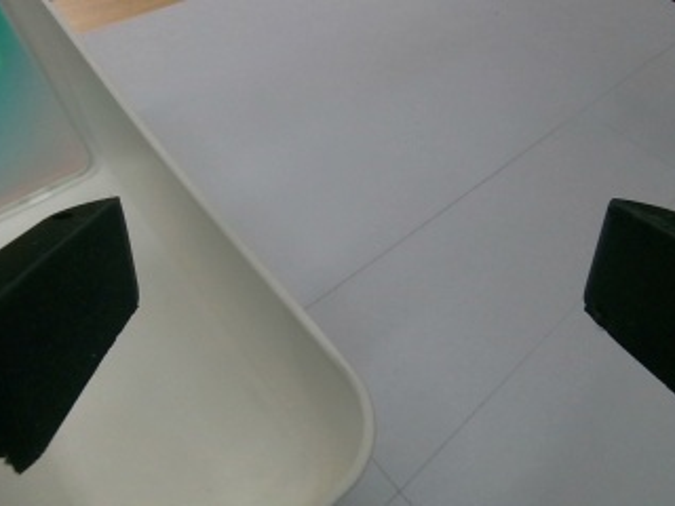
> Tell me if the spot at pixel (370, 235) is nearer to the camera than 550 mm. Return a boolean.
true
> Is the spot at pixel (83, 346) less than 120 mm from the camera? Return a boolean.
true
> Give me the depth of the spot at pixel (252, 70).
350 mm
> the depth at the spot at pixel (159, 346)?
218 mm
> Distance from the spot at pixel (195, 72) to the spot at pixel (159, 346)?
221 mm
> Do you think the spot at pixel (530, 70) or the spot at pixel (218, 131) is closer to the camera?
the spot at pixel (218, 131)
